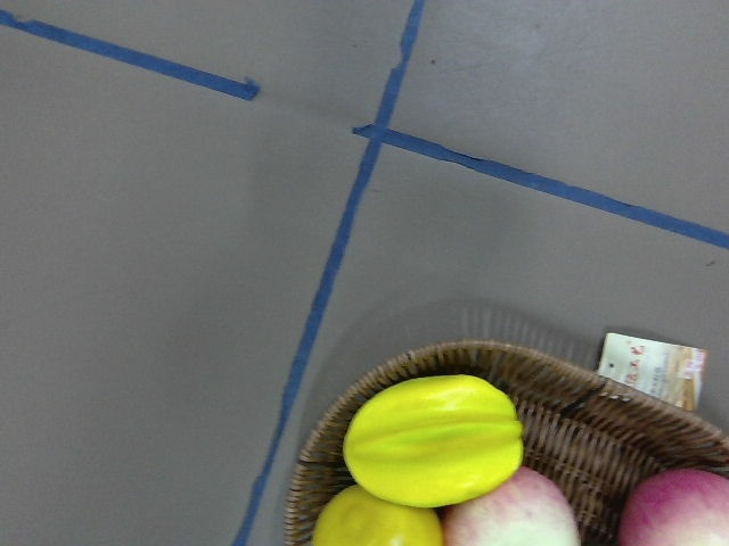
Question: From the camera, how far is the spot at pixel (x=240, y=224)?
Answer: 14.3 inches or so.

Question: From the camera, how far is the spot at pixel (x=514, y=137)?
Answer: 14.1 inches or so.

Question: From the camera, how far is the spot at pixel (x=333, y=454)?
Answer: 13.1 inches or so.

Question: From the camera, how far is the spot at pixel (x=504, y=269)?
Answer: 14.1 inches or so.

Question: From the camera, how far is the spot at pixel (x=592, y=420)?
Answer: 13.4 inches or so.

Question: From the camera, how far is the spot at pixel (x=514, y=130)?
Answer: 14.1 inches or so.

